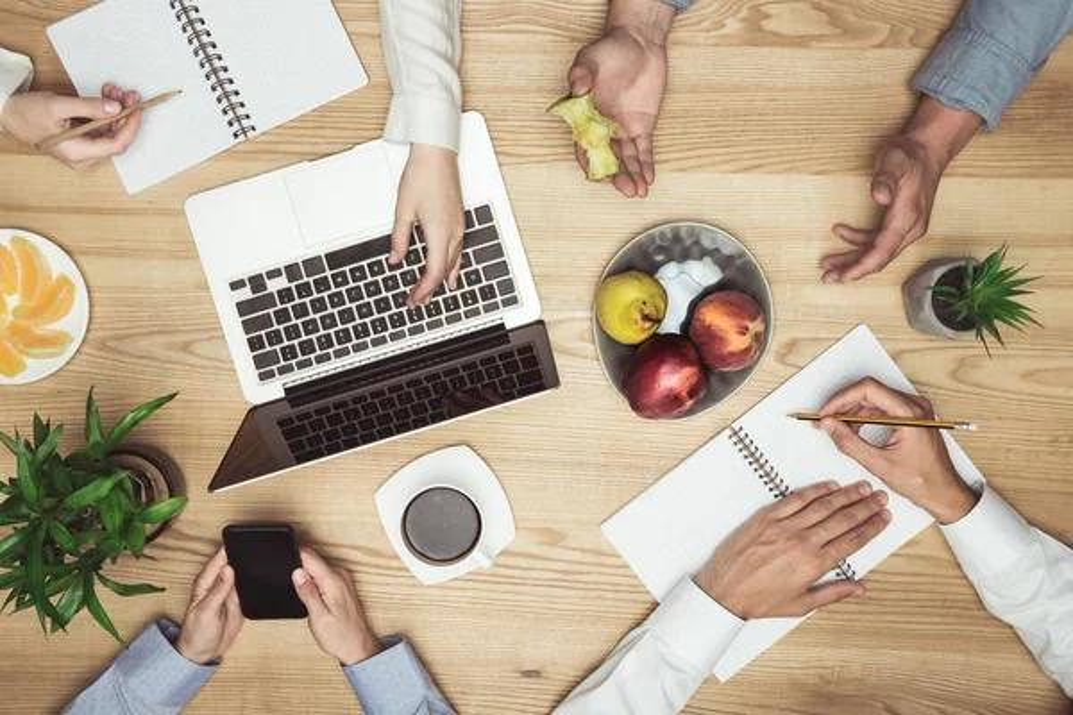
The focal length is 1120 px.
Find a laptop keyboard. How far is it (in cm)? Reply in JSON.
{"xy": [363, 299], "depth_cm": 112.9}
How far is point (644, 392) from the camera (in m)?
1.092
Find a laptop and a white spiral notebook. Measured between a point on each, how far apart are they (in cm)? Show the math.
Laptop: pixel (358, 310), depth ~ 112.9 cm
White spiral notebook: pixel (760, 479), depth ~ 116.8 cm
Difference in the image plane ~ 44.8 cm
Depth difference = 116.8 - 112.9 = 3.9 cm
Distance = sqrt(difference in the image plane**2 + depth difference**2) = sqrt(44.8**2 + 3.9**2) = 45.0 cm
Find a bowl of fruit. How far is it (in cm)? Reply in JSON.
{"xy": [682, 320], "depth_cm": 114.4}
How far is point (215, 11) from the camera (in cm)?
112.9
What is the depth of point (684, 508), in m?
1.163
